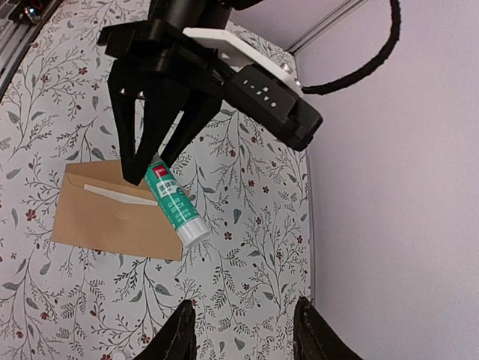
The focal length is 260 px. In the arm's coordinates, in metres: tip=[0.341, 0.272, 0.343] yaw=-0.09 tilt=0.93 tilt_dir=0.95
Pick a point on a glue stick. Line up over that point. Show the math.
Glue stick: at (180, 211)
Spot straight below the gripper: (123, 270)
Error right in the image ≈ -0.005 m (measured parallel to the ground, though from here the point appears right of the landing spot)
Error up in the image ≈ 0.051 m
Image right, in the arm's axes = (cos(yaw), sin(yaw)) = (cos(-0.09), sin(-0.09)) = (0.996, -0.090)
Image up, in the arm's axes = (-sin(yaw), cos(yaw)) = (0.090, 0.996)
Move = error right · image right + error up · image up = -0.005 · (0.996, -0.090) + 0.051 · (0.090, 0.996) = (0.000, 0.051) m
Target = tip + move = (0.341, 0.272) + (0.000, 0.051) = (0.341, 0.323) m
Distance to move = √(0.000² + 0.051²) = 0.051 m
Lined up already (within 0.02 m)? 0.051 ≥ 0.02, so no
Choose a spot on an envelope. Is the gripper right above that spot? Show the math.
Envelope: at (107, 214)
Spot straight below the gripper: (123, 270)
Error right in the image ≈ -0.031 m
Error up in the image ≈ 0.087 m
Image right, in the arm's axes = (cos(yaw), sin(yaw)) = (cos(-0.09), sin(-0.09)) = (0.996, -0.090)
Image up, in the arm's axes = (-sin(yaw), cos(yaw)) = (0.090, 0.996)
Move = error right · image right + error up · image up = -0.031 · (0.996, -0.090) + 0.087 · (0.090, 0.996) = (-0.023, 0.089) m
Target = tip + move = (0.341, 0.272) + (-0.023, 0.089) = (0.318, 0.361) m
Distance to move = √((-0.023)² + 0.089²) = 0.092 m
Lined up (within 0.02 m)? 0.092 ≥ 0.02, so no
